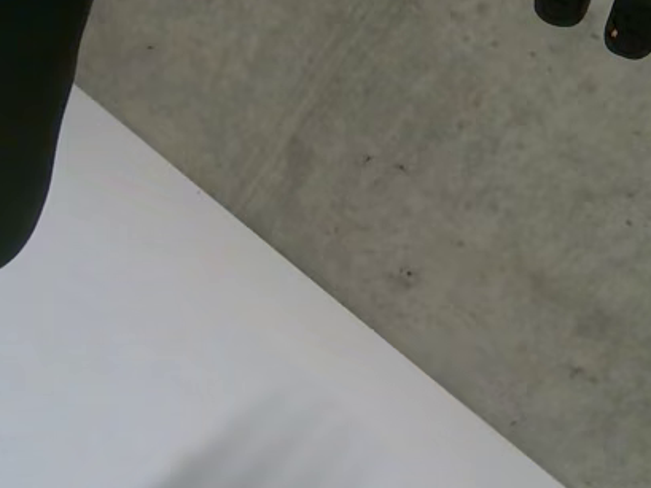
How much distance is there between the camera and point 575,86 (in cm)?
60.2

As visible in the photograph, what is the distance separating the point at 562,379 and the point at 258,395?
34.0 centimetres

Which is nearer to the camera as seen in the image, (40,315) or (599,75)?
(40,315)

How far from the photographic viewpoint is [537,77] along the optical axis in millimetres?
614

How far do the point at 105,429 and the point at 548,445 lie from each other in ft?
1.560

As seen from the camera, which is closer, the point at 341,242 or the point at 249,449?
the point at 249,449

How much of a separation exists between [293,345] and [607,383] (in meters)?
0.326

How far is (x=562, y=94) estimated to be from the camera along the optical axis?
607mm

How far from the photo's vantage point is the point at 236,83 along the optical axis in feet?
2.425

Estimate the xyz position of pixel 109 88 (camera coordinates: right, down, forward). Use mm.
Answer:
(-275, -200, 806)

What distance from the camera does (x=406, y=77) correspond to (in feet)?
2.176

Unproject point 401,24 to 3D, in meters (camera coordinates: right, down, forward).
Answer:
(0.083, -0.237, 0.656)

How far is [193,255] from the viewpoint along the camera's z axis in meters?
0.619

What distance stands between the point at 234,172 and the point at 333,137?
0.133m

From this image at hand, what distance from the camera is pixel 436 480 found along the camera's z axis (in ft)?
1.756

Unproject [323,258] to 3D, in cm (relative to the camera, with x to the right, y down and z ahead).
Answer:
(-0.1, 1.6, 73.1)

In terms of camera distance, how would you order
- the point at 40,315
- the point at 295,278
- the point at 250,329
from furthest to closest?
the point at 295,278, the point at 250,329, the point at 40,315

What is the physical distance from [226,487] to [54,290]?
186 millimetres

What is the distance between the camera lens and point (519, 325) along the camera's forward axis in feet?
2.165

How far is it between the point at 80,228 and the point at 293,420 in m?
0.242

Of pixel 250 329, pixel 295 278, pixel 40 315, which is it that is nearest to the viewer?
pixel 40 315

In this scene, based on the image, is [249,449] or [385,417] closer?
[249,449]

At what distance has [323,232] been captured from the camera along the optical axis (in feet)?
2.383
